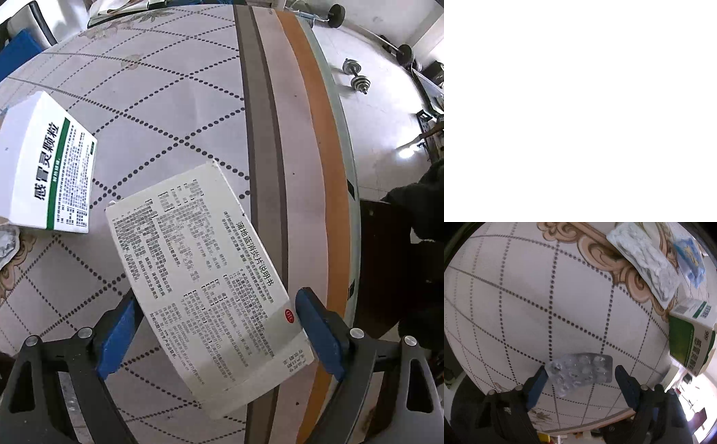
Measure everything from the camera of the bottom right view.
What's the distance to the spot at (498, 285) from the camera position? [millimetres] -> About 82 millimetres
